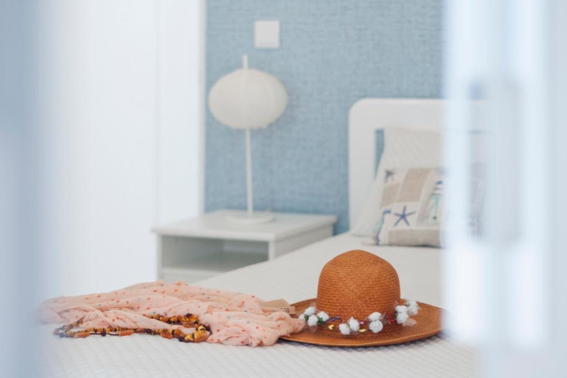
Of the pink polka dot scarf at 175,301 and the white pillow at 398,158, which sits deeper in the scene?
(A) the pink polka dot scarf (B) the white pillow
B
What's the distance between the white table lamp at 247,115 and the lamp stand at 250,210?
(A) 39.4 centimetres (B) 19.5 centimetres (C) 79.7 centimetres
A
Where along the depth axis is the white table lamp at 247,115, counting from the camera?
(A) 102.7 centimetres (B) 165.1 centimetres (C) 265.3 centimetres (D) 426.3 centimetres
D
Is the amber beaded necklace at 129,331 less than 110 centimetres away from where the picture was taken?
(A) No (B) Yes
A
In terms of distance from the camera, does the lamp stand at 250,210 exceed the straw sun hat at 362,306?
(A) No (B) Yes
B
